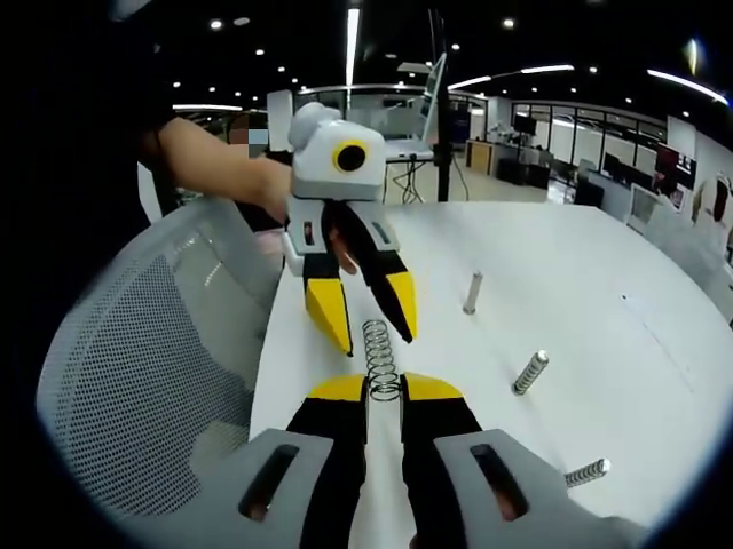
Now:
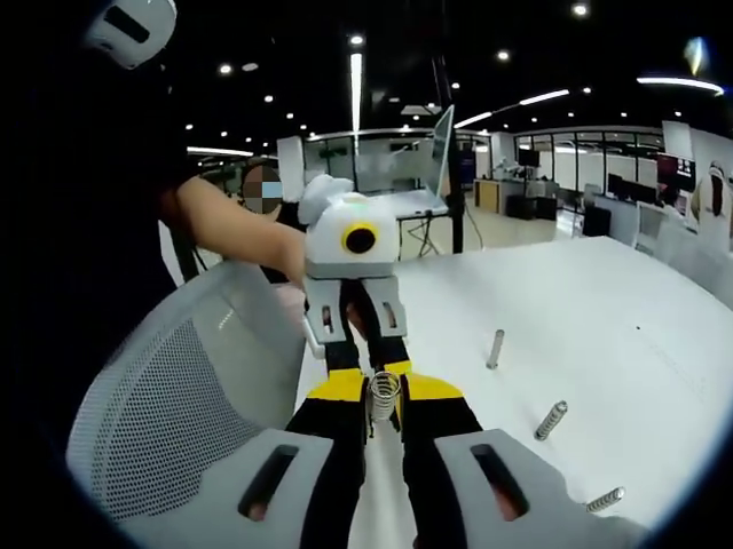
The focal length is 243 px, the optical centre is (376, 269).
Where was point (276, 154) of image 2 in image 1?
[266, 108]
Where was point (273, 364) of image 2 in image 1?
[246, 302]
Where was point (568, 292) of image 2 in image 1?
[553, 251]
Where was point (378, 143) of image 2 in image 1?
[371, 98]
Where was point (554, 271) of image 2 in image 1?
[541, 230]
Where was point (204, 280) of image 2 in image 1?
[179, 215]
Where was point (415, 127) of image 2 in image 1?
[410, 84]
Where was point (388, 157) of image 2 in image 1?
[381, 112]
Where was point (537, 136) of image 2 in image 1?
[536, 106]
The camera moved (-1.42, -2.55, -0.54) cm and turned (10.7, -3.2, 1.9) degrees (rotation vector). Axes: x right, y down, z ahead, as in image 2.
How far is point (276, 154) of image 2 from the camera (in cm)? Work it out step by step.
Match in image 1: (266, 108)
Lens distortion: too large to triangulate
Estimated depth ≈ 542.9 cm
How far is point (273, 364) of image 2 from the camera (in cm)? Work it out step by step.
Match in image 1: (246, 302)
Lens distortion: too large to triangulate
Estimated depth ≈ 28.7 cm
